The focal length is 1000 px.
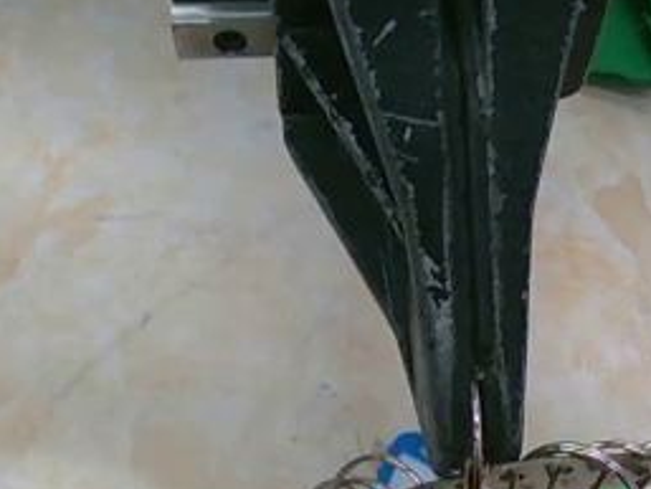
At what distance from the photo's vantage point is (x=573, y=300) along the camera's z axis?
1.170 feet

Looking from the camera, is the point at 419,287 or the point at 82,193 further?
the point at 82,193

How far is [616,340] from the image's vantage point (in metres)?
0.349

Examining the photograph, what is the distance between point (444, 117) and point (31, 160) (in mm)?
244

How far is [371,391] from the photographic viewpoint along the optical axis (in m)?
0.321

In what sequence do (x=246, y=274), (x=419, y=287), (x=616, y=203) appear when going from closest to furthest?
(x=419, y=287)
(x=246, y=274)
(x=616, y=203)

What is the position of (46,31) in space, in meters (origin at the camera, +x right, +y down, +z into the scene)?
(-0.097, -0.075, 0.396)

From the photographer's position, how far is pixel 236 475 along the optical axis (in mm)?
298

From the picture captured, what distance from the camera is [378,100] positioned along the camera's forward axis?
0.141m

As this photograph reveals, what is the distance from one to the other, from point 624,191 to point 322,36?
251 mm

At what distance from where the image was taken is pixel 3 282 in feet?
1.076

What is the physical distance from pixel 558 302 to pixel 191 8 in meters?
0.204

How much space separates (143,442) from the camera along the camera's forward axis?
0.301 m

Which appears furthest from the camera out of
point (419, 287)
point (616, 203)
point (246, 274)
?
point (616, 203)

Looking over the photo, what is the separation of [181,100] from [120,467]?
14.8cm

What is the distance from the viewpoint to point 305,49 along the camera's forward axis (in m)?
0.176

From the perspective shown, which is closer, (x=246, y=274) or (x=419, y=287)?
(x=419, y=287)

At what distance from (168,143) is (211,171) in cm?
1.8

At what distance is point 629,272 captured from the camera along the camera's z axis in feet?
1.212

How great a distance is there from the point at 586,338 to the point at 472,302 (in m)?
0.213

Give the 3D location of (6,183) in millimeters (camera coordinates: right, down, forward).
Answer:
(-101, -18, 351)

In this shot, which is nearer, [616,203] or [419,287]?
[419,287]

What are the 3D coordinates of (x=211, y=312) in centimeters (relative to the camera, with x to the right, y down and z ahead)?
(-3.5, 2.3, 33.1)
